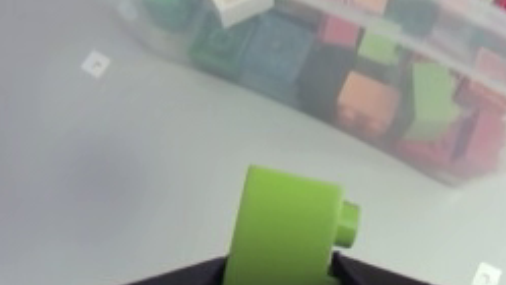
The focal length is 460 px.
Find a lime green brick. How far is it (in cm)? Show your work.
Location: (273, 243)
Opposite edges: (232, 242), (329, 264)
Size in pixels = sqrt((329 - 232)^2 + (264 - 242)^2) = 99 px
Physical size: about 1.8 cm
Depth = focal length * physical size / size in pixels = 460 * 1.8 / 99 = 8.4 cm
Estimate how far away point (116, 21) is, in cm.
29.9
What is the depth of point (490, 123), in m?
0.159
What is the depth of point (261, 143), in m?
0.271
